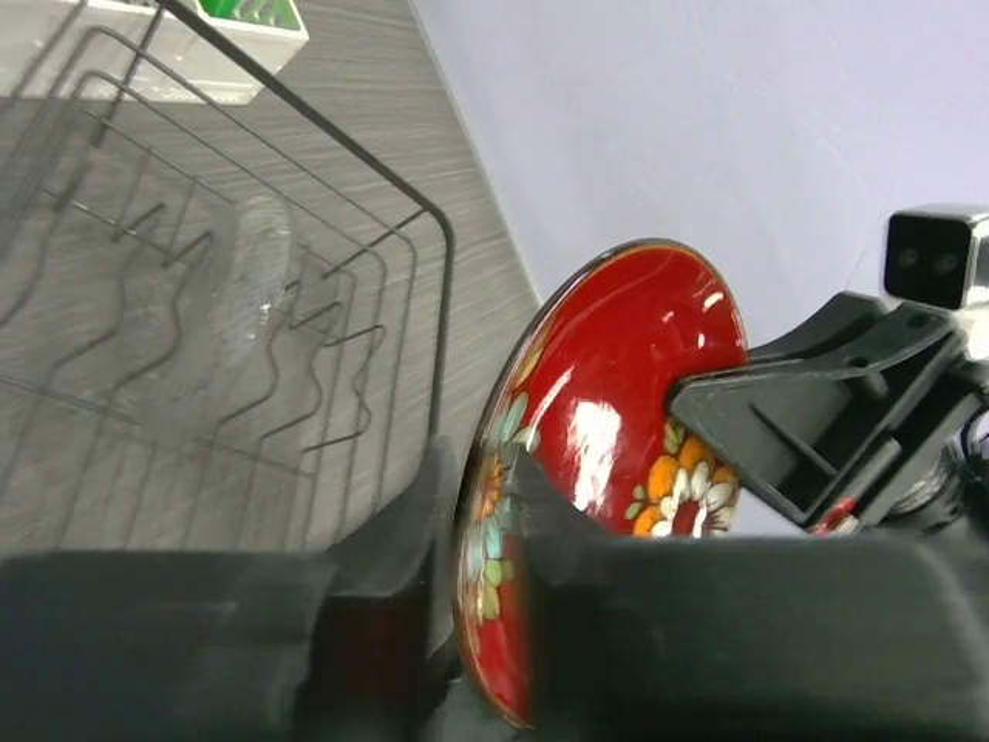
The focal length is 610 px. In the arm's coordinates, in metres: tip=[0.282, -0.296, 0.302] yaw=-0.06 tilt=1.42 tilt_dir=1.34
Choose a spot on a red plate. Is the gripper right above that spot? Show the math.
Red plate: pixel (620, 371)
Spot straight below the gripper: (475, 450)
Error right in the picture ≈ 0.059 m
Error up in the picture ≈ 0.041 m
Picture right, in the arm's axes = (cos(yaw), sin(yaw)) = (cos(-0.06), sin(-0.06)) = (0.998, -0.060)
Picture up, in the arm's axes = (-sin(yaw), cos(yaw)) = (0.060, 0.998)
Move = error right × picture right + error up × picture up = 0.059 × (0.998, -0.060) + 0.041 × (0.060, 0.998) = (0.061, 0.037) m
New position = tip + move = (0.282, -0.296) + (0.061, 0.037) = (0.343, -0.259) m
Distance to move = √(0.061² + 0.037²) = 0.071 m
Lined up (within 0.02 m)? 0.071 ≥ 0.02, so no
